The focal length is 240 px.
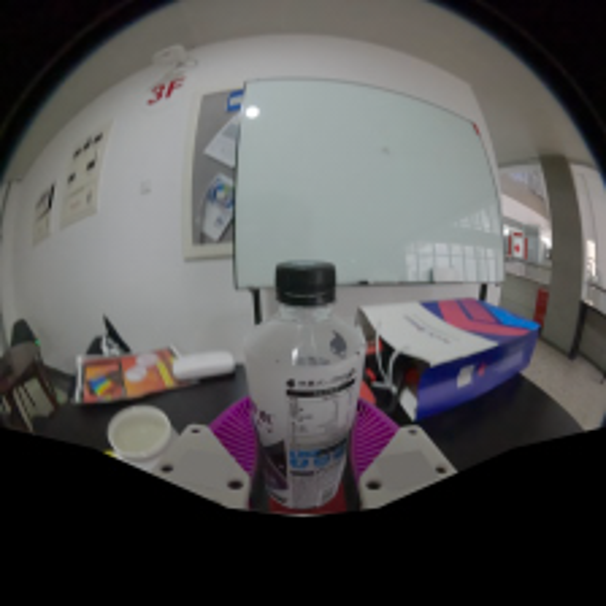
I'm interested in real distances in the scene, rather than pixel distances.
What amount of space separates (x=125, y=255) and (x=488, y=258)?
1.890m

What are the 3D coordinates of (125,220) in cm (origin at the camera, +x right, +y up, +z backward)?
(-103.4, 47.6, -101.6)

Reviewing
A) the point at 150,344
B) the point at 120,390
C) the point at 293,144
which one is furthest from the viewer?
the point at 150,344

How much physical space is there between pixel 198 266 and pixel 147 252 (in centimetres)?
33.9

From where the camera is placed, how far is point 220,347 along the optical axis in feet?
4.109

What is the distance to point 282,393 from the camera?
94 millimetres

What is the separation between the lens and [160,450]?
15.8 centimetres

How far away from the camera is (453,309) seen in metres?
0.520

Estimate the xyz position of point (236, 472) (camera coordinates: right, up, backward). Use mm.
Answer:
(-25, -65, -70)

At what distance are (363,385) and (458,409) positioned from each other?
184mm

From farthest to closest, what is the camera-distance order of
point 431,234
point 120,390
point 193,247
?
point 193,247, point 431,234, point 120,390

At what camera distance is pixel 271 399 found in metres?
0.097

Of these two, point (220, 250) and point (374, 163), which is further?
point (220, 250)

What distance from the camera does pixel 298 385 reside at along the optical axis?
91 mm

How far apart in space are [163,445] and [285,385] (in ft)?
0.581

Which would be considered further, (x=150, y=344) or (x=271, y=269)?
(x=150, y=344)

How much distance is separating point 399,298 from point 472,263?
510 millimetres

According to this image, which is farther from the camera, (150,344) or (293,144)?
(150,344)

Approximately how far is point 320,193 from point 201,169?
2.352 feet

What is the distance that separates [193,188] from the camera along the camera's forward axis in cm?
100.9

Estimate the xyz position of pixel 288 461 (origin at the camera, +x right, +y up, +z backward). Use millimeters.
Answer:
(-8, -86, -107)

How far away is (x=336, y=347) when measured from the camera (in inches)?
3.86

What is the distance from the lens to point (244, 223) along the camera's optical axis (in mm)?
707
